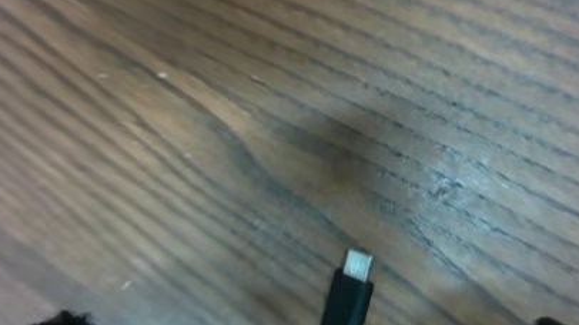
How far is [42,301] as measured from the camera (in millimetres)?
148

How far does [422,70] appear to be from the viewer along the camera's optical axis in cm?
13.5

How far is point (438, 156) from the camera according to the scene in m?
0.132

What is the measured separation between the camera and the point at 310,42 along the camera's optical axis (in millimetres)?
140

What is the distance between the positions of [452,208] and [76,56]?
126mm

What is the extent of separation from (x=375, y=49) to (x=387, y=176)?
38mm

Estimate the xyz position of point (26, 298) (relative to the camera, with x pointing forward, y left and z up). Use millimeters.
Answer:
(148, 82, -43)

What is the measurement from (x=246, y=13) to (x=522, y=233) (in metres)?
0.104

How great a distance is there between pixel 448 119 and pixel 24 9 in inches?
5.49

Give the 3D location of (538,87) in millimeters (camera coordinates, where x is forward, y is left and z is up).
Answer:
(129, -72, 22)

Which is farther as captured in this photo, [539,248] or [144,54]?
[144,54]

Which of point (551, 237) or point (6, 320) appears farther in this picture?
point (6, 320)

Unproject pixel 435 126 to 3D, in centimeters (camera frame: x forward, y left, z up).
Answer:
(13.3, -4.3, 1.1)

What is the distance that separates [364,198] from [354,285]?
0.082ft

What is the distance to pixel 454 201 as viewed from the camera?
0.130m

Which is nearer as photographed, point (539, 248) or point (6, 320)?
point (539, 248)

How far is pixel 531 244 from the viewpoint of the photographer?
126 mm

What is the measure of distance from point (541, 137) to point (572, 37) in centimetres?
3.0

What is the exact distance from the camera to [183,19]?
14.7 centimetres

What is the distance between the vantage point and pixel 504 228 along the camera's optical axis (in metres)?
0.128

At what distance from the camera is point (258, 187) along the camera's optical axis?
0.139m
